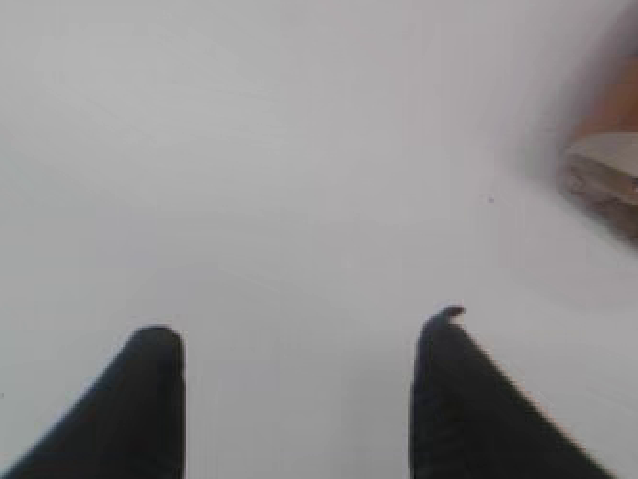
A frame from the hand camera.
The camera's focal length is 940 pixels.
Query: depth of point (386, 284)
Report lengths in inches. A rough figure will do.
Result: 11 in
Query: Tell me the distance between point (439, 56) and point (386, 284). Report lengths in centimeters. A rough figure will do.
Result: 7 cm
